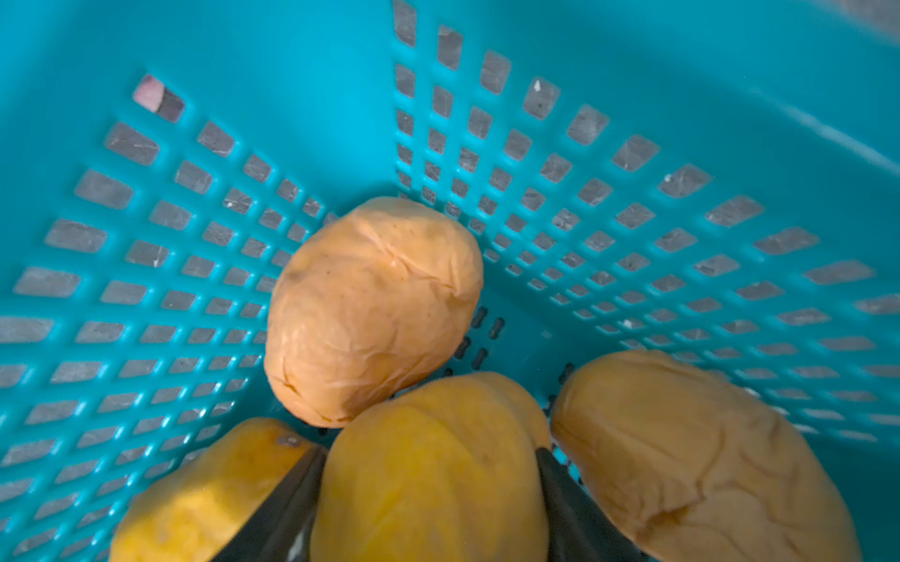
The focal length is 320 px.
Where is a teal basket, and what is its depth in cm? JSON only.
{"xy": [604, 108], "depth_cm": 5.7}
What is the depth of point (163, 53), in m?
0.059
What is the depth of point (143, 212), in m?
0.071
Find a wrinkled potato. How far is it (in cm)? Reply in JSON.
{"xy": [376, 291], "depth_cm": 9.0}
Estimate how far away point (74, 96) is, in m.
0.052
